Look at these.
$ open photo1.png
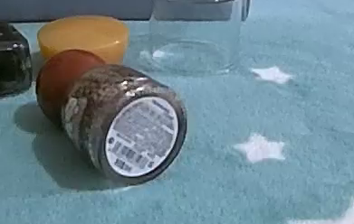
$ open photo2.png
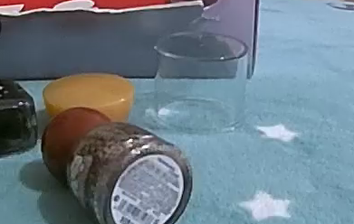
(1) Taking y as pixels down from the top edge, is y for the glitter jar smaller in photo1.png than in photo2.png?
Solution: yes
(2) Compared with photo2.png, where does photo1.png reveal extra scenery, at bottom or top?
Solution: bottom
